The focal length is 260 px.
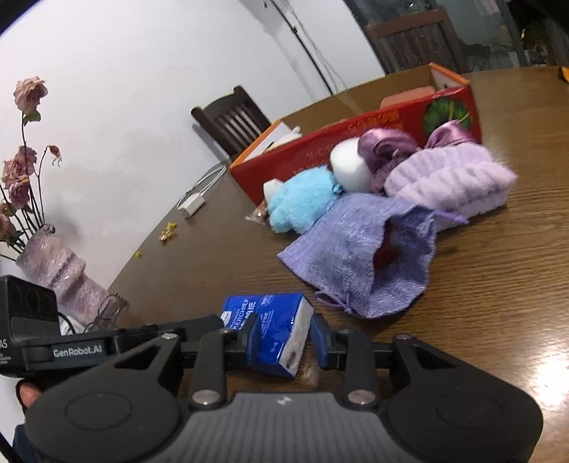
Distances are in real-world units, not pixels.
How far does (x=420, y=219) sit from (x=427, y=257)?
0.075 feet

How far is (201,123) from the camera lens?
850 mm

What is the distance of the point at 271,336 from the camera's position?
13.7 cm

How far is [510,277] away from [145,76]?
3.624 feet

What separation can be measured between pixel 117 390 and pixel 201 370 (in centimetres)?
2.6

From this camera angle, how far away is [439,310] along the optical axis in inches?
5.32

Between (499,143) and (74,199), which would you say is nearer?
(499,143)

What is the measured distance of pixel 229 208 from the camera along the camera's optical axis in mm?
453

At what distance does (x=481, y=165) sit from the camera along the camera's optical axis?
14.4 centimetres

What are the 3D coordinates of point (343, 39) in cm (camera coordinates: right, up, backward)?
(39.6, 148.6, -132.0)

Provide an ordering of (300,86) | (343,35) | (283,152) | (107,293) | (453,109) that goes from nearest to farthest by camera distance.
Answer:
(453,109), (283,152), (107,293), (343,35), (300,86)

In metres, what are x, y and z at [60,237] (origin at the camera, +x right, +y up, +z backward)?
(-0.576, 0.053, -0.494)

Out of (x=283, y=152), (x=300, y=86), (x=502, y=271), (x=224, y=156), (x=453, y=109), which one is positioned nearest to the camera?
(x=502, y=271)

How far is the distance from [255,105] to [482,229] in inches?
48.05

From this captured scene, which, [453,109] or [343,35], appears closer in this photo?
[453,109]

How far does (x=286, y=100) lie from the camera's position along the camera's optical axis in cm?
146.3

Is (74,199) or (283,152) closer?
(283,152)

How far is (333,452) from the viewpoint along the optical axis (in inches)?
1.55

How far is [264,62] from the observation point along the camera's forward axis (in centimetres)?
132.4

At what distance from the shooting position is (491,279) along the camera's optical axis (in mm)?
125

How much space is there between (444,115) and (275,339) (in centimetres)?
25.9

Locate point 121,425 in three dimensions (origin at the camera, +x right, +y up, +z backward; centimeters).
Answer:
(-3.5, -3.6, -4.0)
